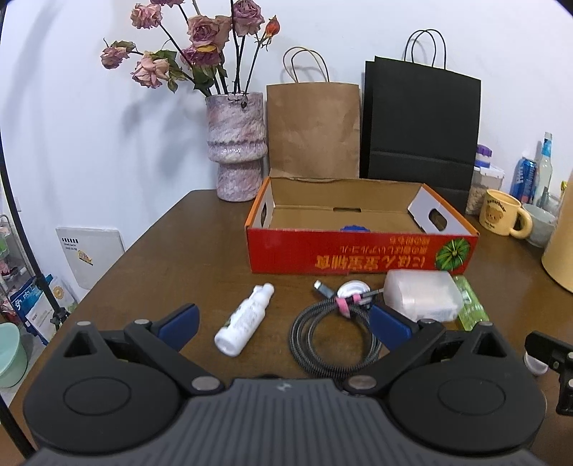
camera range to the white bottle at pixel <237, 331>: 24.2 centimetres
shallower of the brown paper bag at pixel <313, 118> and the black bag at pixel <420, 120>: the black bag
estimated width of the white bottle at pixel <237, 331>: 2.8 centimetres
